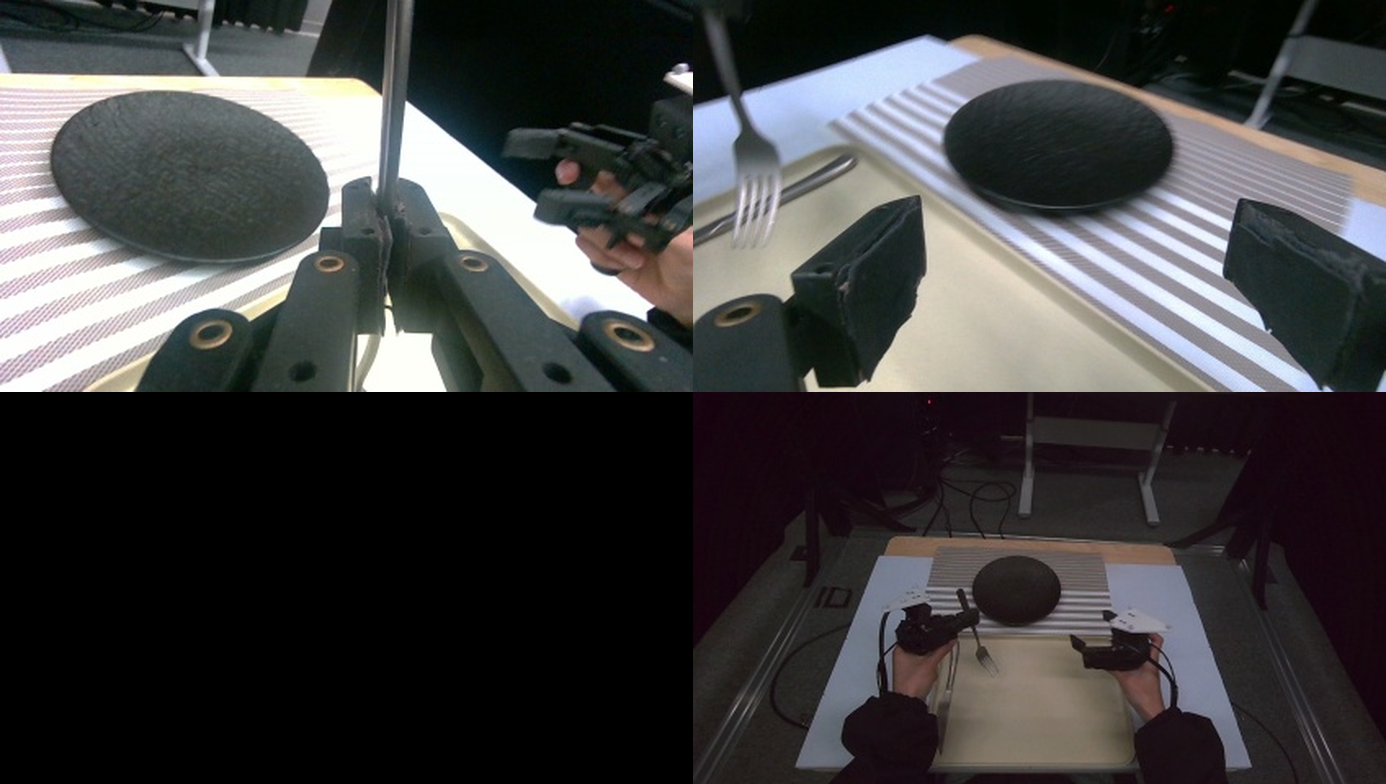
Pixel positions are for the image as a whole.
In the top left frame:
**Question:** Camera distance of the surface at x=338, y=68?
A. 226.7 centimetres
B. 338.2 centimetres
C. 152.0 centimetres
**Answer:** C

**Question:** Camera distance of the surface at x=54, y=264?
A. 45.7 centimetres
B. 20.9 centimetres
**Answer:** B

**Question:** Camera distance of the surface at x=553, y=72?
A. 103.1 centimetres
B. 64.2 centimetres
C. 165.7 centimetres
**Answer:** A

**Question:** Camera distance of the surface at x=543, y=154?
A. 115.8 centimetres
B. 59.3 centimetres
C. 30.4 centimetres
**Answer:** C

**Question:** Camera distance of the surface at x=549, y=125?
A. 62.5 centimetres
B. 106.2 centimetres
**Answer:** B

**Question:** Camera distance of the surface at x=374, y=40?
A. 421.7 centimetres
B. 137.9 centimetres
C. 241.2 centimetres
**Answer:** B

